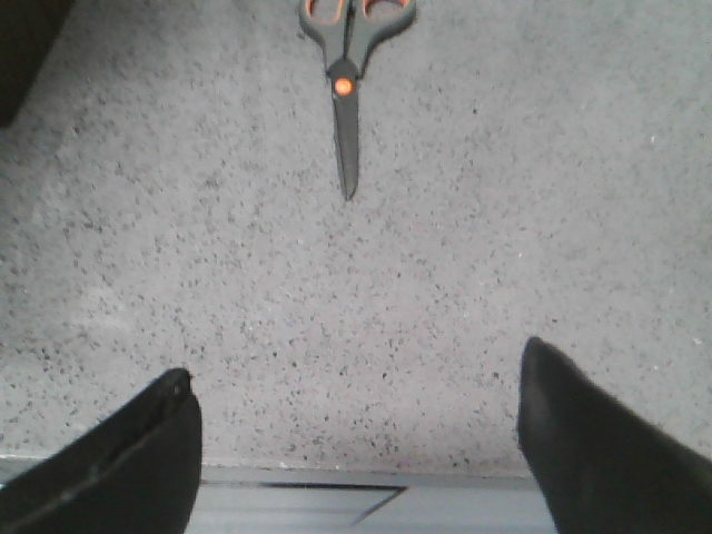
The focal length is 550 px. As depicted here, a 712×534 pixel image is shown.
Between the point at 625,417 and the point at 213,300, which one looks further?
the point at 213,300

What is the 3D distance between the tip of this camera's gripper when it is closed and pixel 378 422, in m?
0.133

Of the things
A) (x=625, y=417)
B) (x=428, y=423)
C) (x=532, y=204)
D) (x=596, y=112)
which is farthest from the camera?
(x=596, y=112)

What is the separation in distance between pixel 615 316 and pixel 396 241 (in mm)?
117

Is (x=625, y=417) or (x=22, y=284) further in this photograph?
(x=22, y=284)

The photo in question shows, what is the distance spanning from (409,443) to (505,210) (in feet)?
0.461

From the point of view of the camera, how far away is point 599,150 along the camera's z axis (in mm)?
337

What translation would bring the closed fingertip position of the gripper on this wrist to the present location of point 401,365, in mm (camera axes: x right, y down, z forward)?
(20, 20, 140)

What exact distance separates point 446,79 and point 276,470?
257 millimetres

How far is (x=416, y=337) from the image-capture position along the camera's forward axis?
0.865 feet

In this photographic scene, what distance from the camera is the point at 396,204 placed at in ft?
0.992

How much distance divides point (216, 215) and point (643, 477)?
9.67 inches

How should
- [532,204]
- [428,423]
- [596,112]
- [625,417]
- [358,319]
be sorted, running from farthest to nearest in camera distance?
1. [596,112]
2. [532,204]
3. [358,319]
4. [428,423]
5. [625,417]

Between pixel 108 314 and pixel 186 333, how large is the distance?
37 mm

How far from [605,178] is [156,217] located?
256mm

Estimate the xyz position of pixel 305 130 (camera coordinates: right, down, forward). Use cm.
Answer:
(-2.8, -7.3, 32.3)

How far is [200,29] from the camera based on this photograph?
35.7cm

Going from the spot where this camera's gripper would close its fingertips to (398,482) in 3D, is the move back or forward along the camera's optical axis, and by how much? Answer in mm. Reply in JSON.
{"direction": "forward", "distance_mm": 121}

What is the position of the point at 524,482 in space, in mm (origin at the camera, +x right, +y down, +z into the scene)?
(74, 98, 238)

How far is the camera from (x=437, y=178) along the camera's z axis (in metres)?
0.314

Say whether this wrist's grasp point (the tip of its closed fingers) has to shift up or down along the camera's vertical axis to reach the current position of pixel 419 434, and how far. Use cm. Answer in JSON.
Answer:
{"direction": "down", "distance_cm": 4.7}

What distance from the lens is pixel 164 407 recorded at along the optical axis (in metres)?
0.096

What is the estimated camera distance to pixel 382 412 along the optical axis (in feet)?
0.802

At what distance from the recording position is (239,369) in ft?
0.813

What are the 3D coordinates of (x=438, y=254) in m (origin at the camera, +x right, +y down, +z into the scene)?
(0.045, 0.000, 0.288)

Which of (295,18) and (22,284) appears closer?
(22,284)

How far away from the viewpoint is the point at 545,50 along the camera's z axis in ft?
1.247
